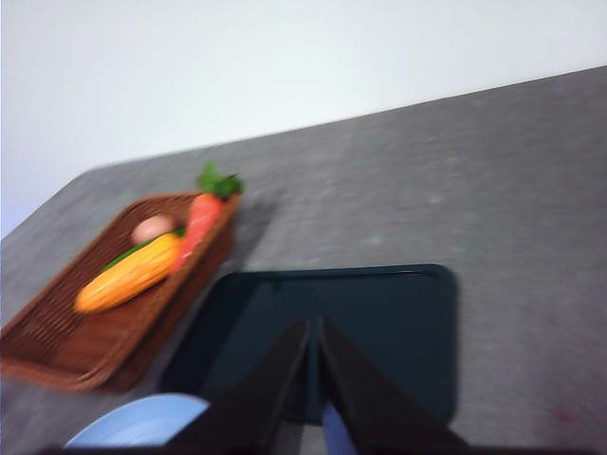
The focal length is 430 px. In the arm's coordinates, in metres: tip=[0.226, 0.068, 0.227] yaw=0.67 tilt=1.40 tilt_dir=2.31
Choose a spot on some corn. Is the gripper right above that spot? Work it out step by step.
Corn: pixel (129, 275)
Spot straight below the gripper: below the image
Offset right in the image ≈ -0.275 m
Offset up in the image ≈ 0.302 m
Image right, in the arm's axes = (cos(yaw), sin(yaw)) = (cos(0.67), sin(0.67)) = (0.784, 0.621)
Image up, in the arm's axes = (-sin(yaw), cos(yaw)) = (-0.621, 0.784)
Move = offset right × image right + offset up × image up = -0.275 × (0.784, 0.621) + 0.302 × (-0.621, 0.784) = (-0.403, 0.066) m
Target = tip + move = (0.226, 0.068) + (-0.403, 0.066) = (-0.177, 0.134) m
Length of the move = √((-0.403)² + 0.066²) = 0.408 m
Lined up (within 0.02 m)? 0.408 ≥ 0.02, so no
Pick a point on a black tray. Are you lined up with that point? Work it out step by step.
Black tray: pixel (379, 322)
Spot straight below the gripper: below the image
Offset right in the image ≈ -0.009 m
Offset up in the image ≈ 0.185 m
Image right, in the arm's axes = (cos(yaw), sin(yaw)) = (cos(0.67), sin(0.67)) = (0.784, 0.621)
Image up, in the arm's axes = (-sin(yaw), cos(yaw)) = (-0.621, 0.784)
Move = offset right × image right + offset up × image up = -0.009 × (0.784, 0.621) + 0.185 × (-0.621, 0.784) = (-0.122, 0.139) m
Target = tip + move = (0.226, 0.068) + (-0.122, 0.139) = (0.104, 0.207) m
Length of the move = √((-0.122)² + 0.139²) = 0.185 m
Lined up (within 0.02 m)? 0.185 ≥ 0.02, so no
